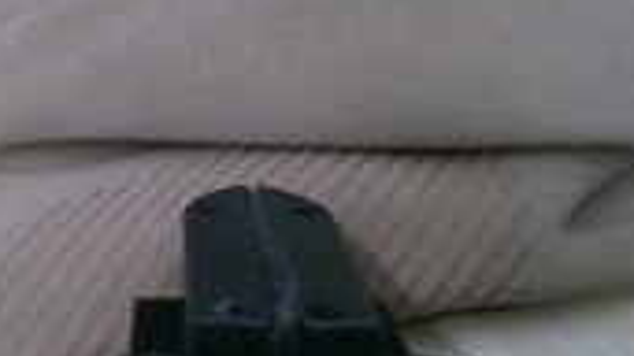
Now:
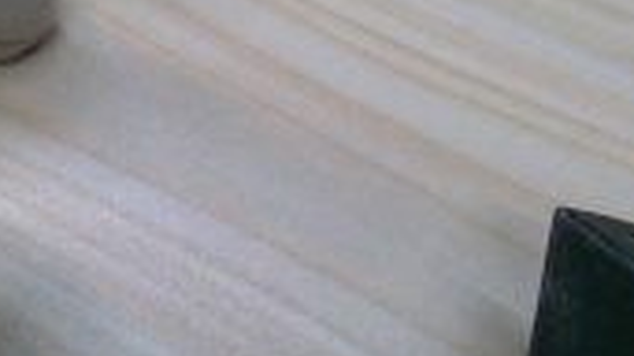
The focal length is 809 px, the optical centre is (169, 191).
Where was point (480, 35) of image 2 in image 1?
out of view
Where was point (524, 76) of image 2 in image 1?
out of view
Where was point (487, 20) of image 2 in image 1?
out of view
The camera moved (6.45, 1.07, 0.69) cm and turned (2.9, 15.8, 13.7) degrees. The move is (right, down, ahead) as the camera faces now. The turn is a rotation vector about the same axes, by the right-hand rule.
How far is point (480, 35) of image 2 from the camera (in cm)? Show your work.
Match in image 1: out of view, so can't triangulate
Estimated depth ≈ 13.4 cm
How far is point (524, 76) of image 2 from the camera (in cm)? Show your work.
Match in image 1: out of view, so can't triangulate
Estimated depth ≈ 13.0 cm
